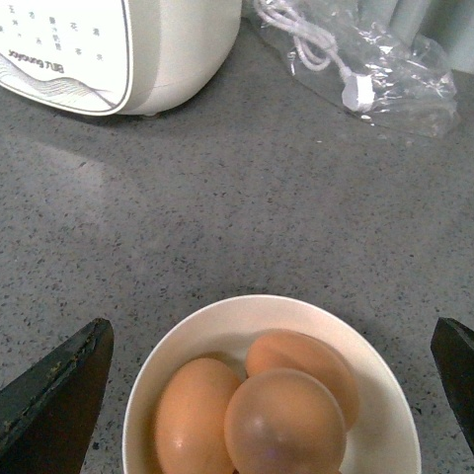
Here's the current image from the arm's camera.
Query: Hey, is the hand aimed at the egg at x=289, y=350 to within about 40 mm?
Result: No.
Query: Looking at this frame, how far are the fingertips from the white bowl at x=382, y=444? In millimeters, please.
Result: Around 110 mm.
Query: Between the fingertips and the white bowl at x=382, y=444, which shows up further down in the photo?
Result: The white bowl at x=382, y=444.
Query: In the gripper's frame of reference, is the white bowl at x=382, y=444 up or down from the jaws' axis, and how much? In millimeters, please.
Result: Down: 90 mm.
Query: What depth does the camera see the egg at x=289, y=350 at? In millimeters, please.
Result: Around 179 mm.
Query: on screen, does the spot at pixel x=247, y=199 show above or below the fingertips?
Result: Above.
